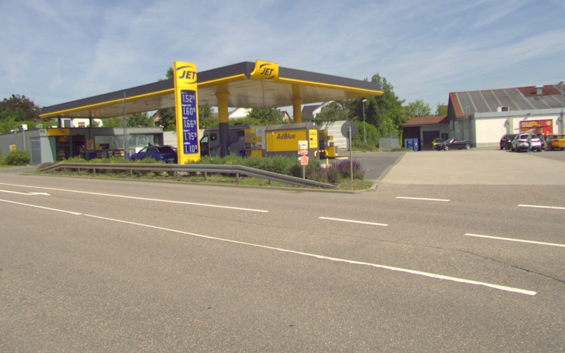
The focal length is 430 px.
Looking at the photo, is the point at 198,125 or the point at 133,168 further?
the point at 198,125

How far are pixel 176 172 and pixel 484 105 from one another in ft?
187

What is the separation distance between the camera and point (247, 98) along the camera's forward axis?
33010 mm

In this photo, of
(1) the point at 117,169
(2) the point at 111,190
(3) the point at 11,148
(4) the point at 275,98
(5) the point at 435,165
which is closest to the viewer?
(2) the point at 111,190

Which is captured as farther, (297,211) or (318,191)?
(318,191)

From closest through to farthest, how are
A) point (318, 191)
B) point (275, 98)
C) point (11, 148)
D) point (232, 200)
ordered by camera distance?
point (232, 200) < point (318, 191) < point (275, 98) < point (11, 148)

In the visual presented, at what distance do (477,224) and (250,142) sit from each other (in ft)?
69.9

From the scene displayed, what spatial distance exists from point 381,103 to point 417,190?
49.8 m

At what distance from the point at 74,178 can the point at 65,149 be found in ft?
62.5

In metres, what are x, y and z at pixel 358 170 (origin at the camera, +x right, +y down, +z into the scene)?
(2.90, -0.25, 16.54)

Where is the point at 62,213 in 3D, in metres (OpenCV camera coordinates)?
(-5.52, 0.90, 10.63)

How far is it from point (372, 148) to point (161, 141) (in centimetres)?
2488

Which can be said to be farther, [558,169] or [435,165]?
[435,165]

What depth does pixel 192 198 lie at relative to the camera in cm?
1349

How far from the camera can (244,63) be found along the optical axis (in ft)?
77.0

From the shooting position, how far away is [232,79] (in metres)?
23.8

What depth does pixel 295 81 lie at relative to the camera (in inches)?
1038

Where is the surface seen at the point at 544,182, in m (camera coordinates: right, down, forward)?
(8.83, 0.19, 14.84)

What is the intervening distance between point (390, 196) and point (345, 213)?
335cm

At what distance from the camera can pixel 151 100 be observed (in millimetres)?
30604

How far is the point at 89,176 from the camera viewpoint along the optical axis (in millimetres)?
24766

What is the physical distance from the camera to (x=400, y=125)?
78.4 metres

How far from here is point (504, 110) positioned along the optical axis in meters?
56.6
